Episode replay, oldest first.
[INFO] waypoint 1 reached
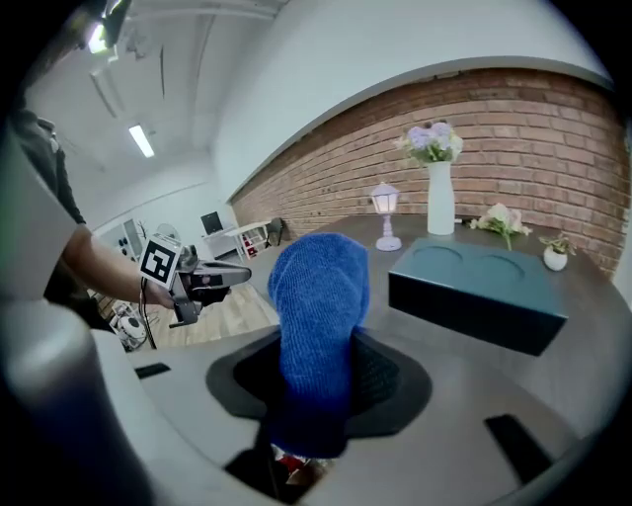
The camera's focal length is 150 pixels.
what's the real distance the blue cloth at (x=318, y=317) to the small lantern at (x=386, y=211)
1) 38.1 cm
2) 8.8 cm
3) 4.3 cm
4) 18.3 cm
1)
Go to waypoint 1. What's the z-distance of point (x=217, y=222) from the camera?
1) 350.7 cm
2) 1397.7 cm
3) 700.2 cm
1)
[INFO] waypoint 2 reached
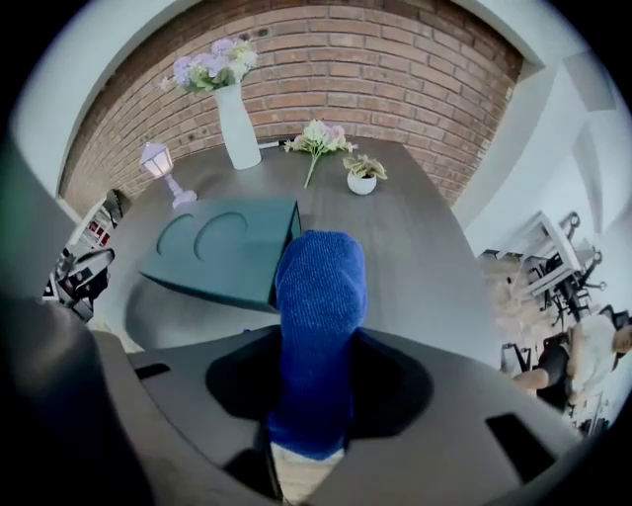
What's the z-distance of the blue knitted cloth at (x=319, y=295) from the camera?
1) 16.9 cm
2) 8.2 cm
2)
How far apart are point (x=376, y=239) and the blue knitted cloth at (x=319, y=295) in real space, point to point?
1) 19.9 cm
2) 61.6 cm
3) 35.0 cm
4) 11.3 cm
1)
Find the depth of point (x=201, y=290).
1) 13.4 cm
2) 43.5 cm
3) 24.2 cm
1)
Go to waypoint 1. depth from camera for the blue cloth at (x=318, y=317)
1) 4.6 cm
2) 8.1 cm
2)
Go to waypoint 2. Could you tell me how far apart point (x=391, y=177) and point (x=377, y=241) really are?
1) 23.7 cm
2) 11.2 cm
1)
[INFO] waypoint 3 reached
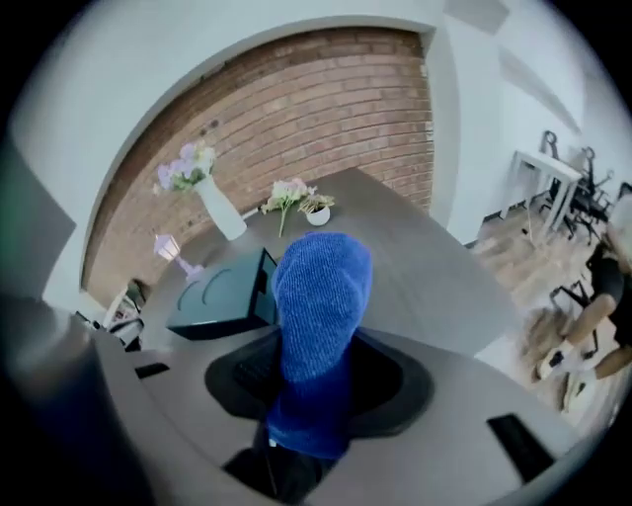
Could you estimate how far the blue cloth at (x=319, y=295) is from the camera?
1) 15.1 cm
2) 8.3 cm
2)
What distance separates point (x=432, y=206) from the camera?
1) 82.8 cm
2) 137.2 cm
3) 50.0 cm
1)
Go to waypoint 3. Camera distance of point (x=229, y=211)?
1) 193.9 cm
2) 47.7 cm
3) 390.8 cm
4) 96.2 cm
2)
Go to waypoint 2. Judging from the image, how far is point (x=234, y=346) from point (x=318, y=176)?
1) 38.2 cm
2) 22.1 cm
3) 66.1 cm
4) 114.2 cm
1)
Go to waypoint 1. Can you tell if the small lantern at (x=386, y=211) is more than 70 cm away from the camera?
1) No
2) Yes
1)
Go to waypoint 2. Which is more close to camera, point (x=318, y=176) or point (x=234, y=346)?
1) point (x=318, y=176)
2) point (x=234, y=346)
2)
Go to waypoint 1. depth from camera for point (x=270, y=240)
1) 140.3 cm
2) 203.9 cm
2)
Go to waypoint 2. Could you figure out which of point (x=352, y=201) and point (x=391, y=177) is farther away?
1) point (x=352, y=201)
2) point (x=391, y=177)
2)
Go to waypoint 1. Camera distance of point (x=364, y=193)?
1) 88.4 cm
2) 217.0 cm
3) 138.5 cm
1)
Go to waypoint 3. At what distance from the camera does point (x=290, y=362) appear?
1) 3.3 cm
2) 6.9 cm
2)
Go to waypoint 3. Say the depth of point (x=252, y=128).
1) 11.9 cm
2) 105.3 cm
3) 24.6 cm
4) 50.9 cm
4)
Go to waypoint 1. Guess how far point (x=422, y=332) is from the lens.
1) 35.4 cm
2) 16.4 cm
2)
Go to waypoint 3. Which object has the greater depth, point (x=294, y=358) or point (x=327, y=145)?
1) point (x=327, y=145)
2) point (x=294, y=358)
1)
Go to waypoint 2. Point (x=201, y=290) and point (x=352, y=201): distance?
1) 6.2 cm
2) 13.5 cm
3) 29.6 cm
3)
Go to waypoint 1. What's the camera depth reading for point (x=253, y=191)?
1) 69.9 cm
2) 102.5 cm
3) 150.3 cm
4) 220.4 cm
4)
